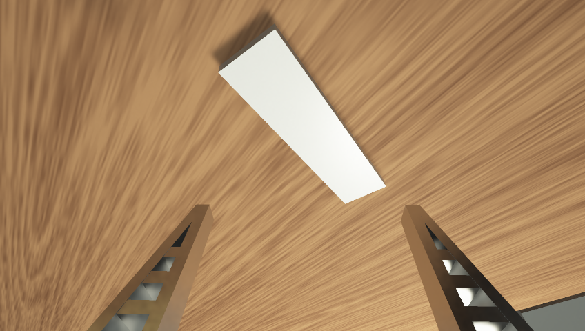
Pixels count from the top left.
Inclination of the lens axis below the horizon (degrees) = 43
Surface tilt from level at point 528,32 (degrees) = 0
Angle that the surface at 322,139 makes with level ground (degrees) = 0
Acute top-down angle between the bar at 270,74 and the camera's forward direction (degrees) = 31
